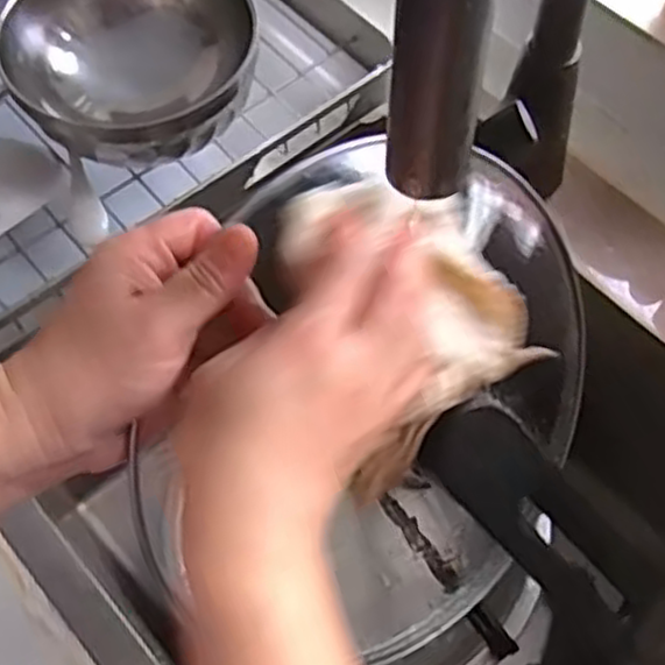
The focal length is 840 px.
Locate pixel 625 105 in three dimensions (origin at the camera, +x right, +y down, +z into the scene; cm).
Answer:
(22.0, -17.0, 61.0)

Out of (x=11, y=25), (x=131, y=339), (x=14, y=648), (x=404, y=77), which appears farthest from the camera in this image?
(x=11, y=25)

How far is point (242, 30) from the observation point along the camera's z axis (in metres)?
0.510

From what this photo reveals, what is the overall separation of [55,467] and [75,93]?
0.269 metres

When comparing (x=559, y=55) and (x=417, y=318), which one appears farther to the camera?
(x=559, y=55)

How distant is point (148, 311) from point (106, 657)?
238mm

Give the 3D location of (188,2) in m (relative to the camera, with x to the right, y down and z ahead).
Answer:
(-0.091, -0.209, 0.531)

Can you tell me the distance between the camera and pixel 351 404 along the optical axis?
0.989ft

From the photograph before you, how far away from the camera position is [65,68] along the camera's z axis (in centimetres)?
52.7

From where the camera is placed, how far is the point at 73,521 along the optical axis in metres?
0.710

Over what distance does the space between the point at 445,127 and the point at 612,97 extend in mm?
410

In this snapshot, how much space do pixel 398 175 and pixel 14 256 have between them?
32.7 cm

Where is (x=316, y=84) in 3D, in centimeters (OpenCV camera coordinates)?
(-1.1, -17.9, 59.9)

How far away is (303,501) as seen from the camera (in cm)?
27.8

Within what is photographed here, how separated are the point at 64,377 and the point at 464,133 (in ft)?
0.536

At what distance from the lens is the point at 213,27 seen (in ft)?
1.727

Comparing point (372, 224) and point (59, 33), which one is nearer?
point (372, 224)

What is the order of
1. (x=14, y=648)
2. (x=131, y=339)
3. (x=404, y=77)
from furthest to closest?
(x=14, y=648)
(x=131, y=339)
(x=404, y=77)

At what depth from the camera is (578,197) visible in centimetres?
59.2

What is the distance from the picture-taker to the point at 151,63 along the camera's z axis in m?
0.540

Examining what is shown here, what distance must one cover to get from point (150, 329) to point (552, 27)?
0.302 meters

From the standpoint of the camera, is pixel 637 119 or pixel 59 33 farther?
pixel 637 119

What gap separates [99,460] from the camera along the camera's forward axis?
33.1 cm
